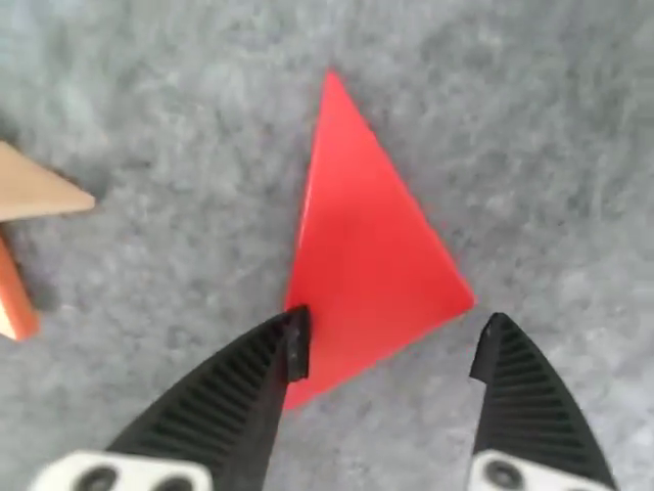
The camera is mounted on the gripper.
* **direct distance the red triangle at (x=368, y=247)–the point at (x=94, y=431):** 3.9in
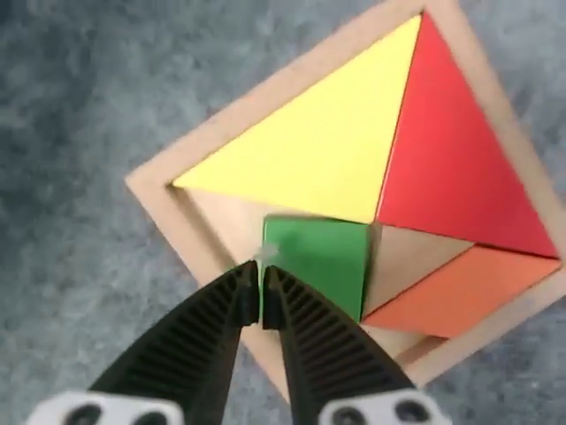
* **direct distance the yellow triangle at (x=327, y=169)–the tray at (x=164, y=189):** 2.2in
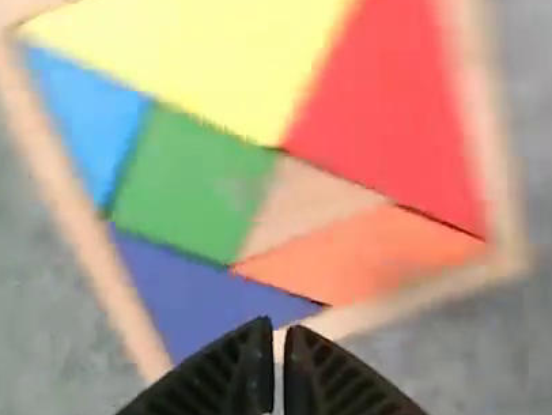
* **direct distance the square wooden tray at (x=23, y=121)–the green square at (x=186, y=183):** 1.7in
